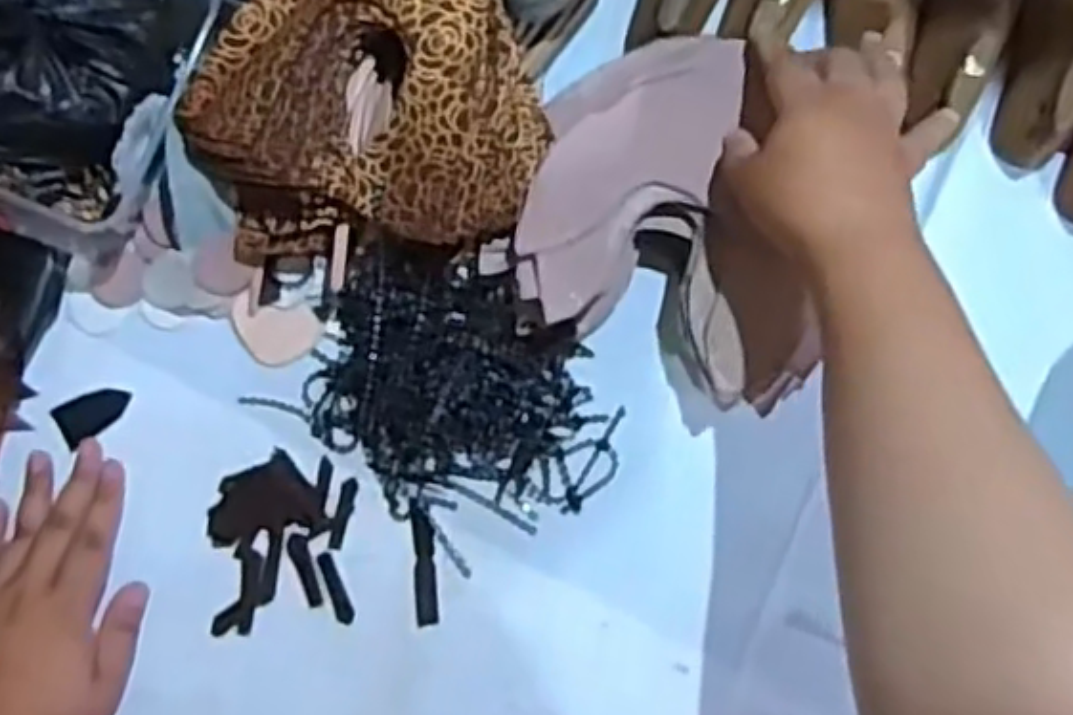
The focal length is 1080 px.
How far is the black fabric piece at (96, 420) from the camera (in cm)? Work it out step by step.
Edges: (57, 431), (130, 393)
Physical size ≈ 4.7 cm
Apparent size = √((130 - 57)² + (431 - 393)²) = 82 px
Distance from the camera = focal length × physical size / apparent size = 1080 × 4.7 / 82 = 61.9 cm
